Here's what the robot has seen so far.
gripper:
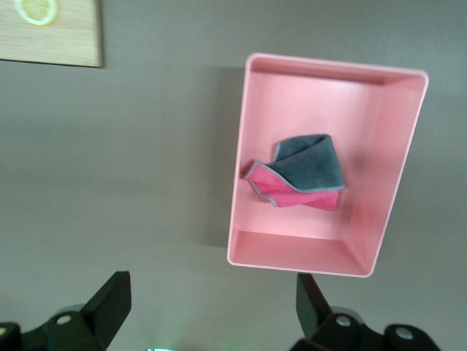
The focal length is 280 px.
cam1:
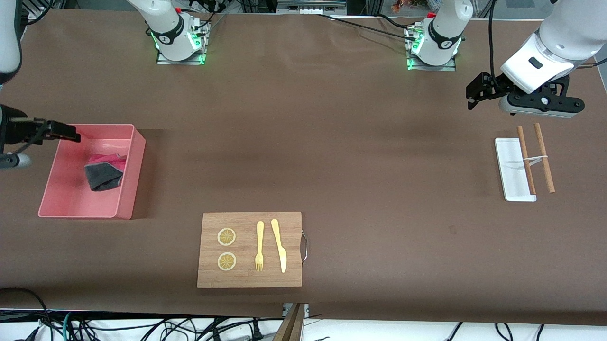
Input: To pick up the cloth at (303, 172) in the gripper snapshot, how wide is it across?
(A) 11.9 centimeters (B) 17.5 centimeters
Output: (A) 11.9 centimeters
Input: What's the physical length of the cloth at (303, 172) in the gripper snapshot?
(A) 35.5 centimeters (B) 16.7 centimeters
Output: (B) 16.7 centimeters
